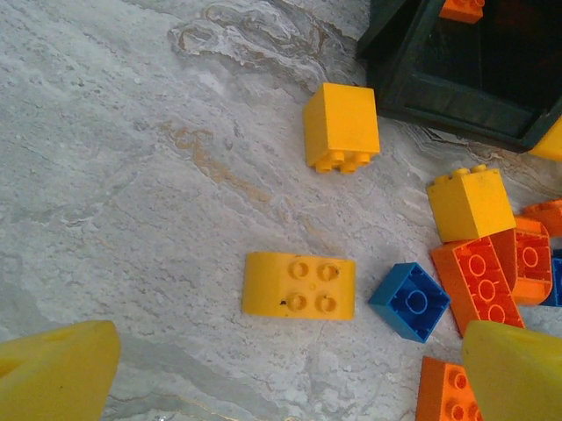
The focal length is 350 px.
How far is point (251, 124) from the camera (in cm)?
20.3
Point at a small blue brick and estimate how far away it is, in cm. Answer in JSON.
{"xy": [409, 301], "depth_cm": 19.8}
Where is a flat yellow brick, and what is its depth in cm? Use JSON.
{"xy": [299, 285], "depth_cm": 17.4}
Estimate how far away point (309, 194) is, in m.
0.21
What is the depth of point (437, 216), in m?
0.23
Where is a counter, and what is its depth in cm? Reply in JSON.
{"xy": [132, 132], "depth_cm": 18.1}
